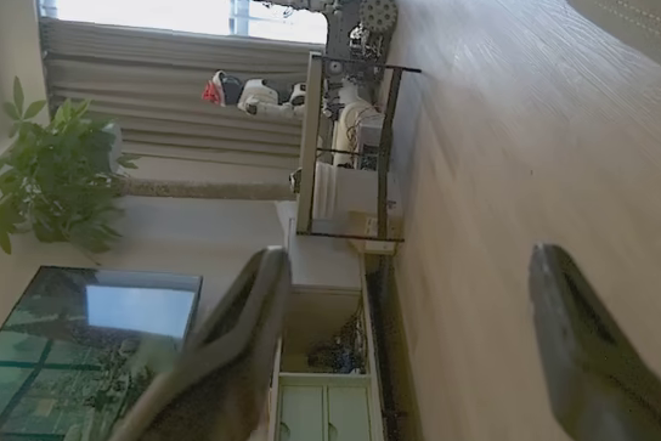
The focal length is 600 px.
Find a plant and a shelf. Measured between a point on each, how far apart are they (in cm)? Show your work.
Plant: pixel (49, 179), depth ≈ 308.1 cm
Shelf: pixel (345, 133), depth ≈ 310.3 cm
Offset in the image plane ≈ 153.7 cm
Depth offset = 310.3 - 308.1 = 2.2 cm
Total distance = √(offset in the image plane² + depth offset²) = √(153.7² + 2.2²) = 153.7 cm
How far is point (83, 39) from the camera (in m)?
3.662
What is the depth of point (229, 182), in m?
3.141
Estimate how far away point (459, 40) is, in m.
1.901
